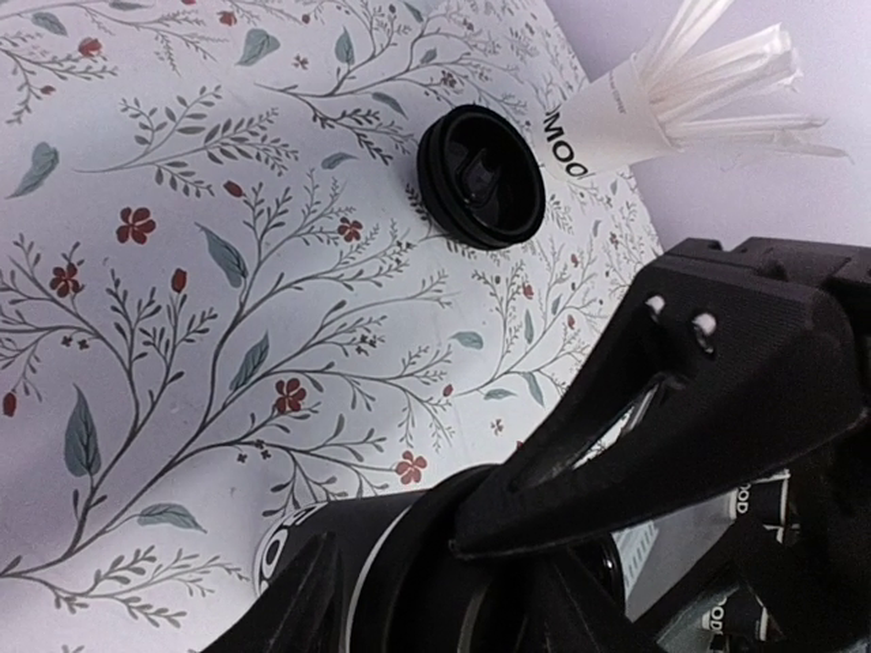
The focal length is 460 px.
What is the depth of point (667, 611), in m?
0.111
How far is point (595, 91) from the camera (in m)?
0.317
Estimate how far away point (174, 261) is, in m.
0.166
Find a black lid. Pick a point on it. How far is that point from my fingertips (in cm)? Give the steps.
Where the fingertips would meet: at (433, 554), depth ≈ 9.4 cm
Black lid: at (479, 176), depth ≈ 27.9 cm
Forward = object depth - fingertip depth = 27.9 - 9.4 = 18.5 cm
Right of the fingertips ≈ 2.9 cm
Down from the fingertips ≈ -14.1 cm
Straight-line distance = sqrt(forward^2 + right^2 + down^2) = sqrt(18.5^2 + 2.9^2 + (-14.1)^2) = 23.4 cm
